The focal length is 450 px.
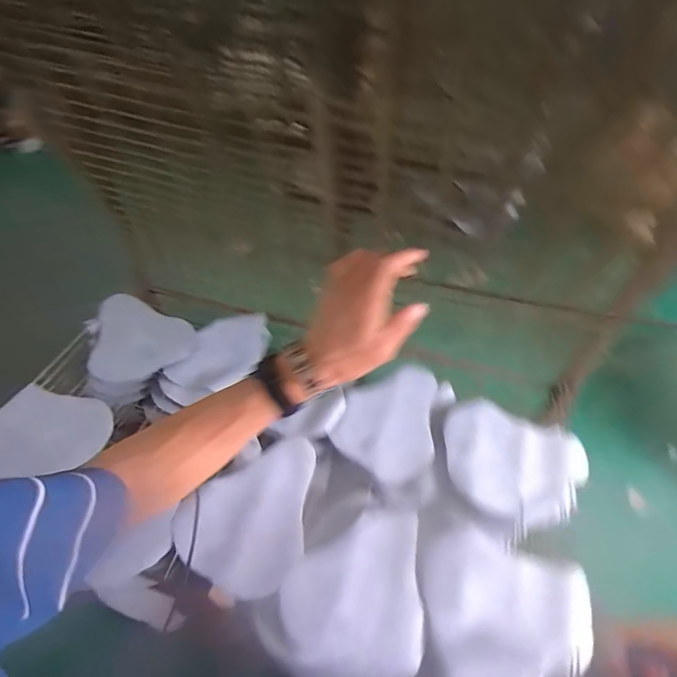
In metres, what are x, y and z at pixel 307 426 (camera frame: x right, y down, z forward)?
(-0.067, 0.191, 0.967)

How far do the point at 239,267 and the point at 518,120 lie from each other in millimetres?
900

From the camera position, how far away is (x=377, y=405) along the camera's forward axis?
103.6cm

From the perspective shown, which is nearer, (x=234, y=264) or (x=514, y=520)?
(x=514, y=520)

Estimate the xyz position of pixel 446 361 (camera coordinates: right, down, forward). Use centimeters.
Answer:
(30.4, 6.5, 125.1)

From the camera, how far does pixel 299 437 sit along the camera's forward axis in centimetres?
94.8

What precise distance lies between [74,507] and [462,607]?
2.237ft

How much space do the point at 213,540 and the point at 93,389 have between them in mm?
493

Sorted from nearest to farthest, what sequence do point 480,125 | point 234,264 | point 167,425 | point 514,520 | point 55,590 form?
point 55,590, point 167,425, point 480,125, point 514,520, point 234,264

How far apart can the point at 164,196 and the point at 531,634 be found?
3.902 feet

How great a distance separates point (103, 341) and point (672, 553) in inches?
80.78

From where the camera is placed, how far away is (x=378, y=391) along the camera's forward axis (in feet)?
3.47

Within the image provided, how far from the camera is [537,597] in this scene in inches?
29.03

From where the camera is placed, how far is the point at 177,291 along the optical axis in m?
1.44

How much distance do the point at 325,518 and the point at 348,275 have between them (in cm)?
62.2

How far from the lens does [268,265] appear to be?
135.9 cm

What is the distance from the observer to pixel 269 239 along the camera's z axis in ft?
4.12

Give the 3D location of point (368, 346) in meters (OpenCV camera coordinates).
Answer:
(0.028, 0.008, 0.427)

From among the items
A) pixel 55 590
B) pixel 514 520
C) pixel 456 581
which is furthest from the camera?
pixel 514 520

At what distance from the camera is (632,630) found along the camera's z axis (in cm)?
108.4

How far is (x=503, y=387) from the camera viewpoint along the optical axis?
1227 mm

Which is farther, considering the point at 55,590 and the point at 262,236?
the point at 262,236

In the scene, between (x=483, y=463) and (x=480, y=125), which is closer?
(x=480, y=125)
